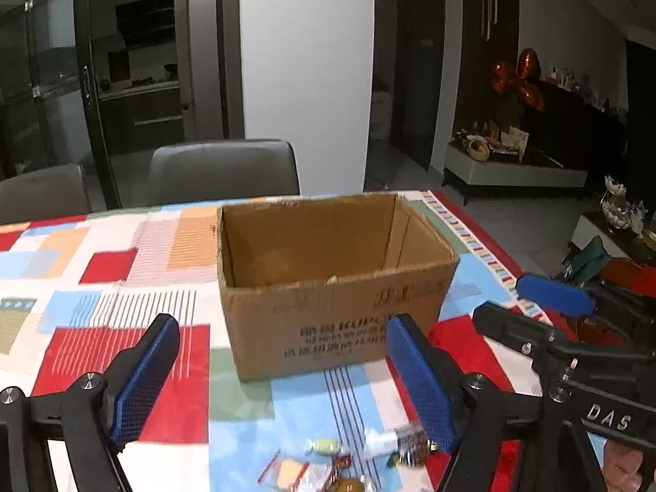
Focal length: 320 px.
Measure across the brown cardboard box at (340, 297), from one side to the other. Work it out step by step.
Actual size: about 19.9 cm
Opposite edges: (330, 198), (348, 363)
Size in pixels = sqrt((348 - 330)^2 + (363 - 198)^2) = 166 px
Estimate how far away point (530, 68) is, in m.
1.787
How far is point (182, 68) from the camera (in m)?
1.385
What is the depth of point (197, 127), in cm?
156.0
